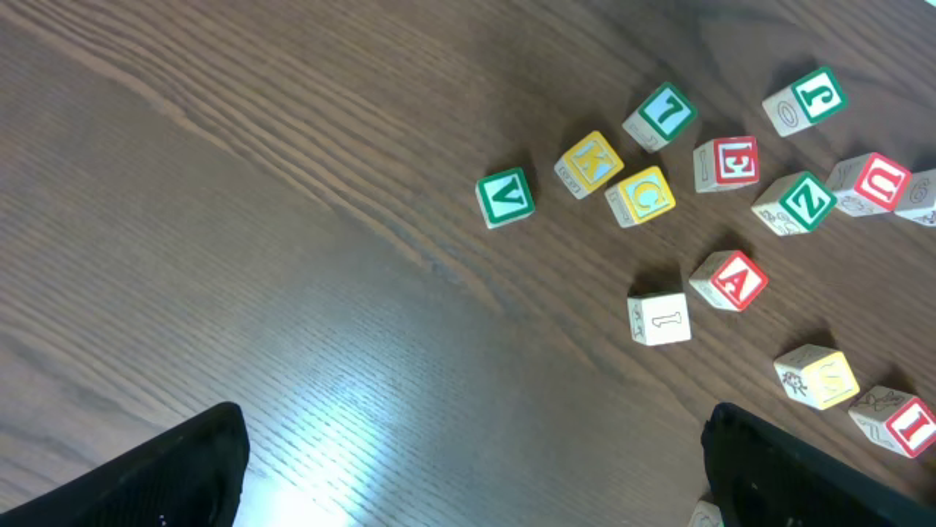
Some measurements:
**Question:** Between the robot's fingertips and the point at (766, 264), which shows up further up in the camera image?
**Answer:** In the camera image, the point at (766, 264) appears further up.

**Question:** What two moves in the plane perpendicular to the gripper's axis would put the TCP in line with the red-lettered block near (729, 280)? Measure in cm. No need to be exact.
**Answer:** You'd move 17 centimetres to the right and 7 centimetres down.

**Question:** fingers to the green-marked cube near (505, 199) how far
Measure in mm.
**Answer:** It measures 221 millimetres.

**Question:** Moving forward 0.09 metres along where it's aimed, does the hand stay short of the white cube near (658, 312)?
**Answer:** Yep

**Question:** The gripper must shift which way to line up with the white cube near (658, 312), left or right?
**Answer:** My answer: right.

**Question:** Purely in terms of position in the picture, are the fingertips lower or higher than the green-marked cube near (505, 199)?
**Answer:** The fingertips are lower in the picture.

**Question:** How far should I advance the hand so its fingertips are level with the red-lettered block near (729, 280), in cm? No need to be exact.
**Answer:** About 20 centimetres along the axis.

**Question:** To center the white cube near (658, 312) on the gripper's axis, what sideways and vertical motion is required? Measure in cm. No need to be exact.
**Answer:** Aligning the claw with the white cube near (658, 312) in the gripper frame takes 12 centimetres to the right and 9 centimetres down.

